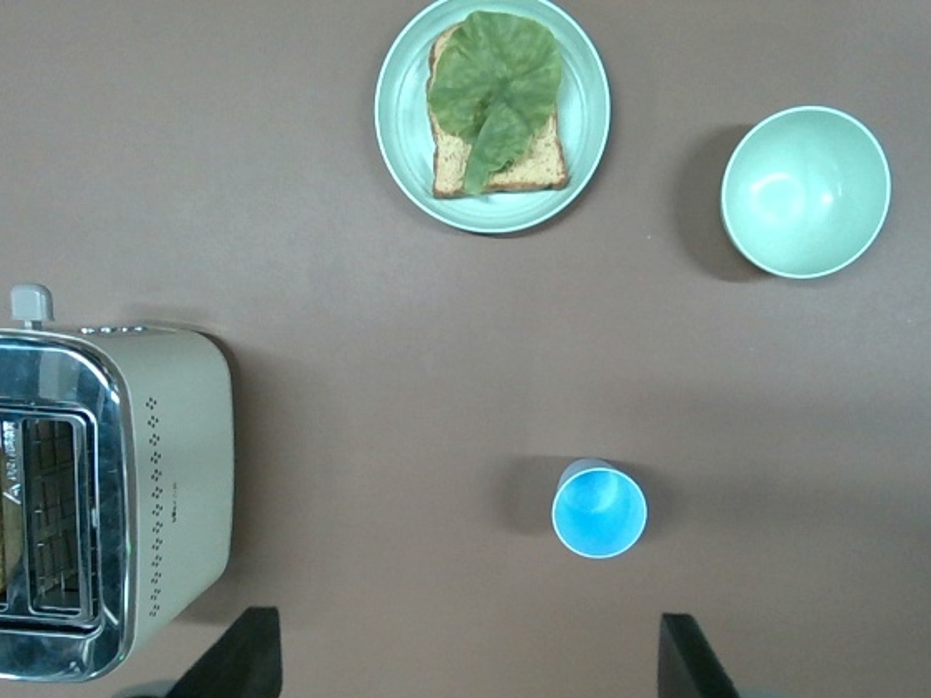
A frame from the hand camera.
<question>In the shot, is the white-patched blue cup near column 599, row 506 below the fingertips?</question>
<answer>No.</answer>
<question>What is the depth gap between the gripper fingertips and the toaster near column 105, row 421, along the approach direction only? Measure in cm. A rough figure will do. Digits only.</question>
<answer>27</answer>
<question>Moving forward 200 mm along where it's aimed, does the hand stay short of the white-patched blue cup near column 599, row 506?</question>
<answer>Yes.</answer>
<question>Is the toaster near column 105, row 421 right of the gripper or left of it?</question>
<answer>left</answer>
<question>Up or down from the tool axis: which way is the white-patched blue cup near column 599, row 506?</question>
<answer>down</answer>
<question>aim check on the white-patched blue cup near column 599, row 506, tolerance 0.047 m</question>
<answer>No.</answer>
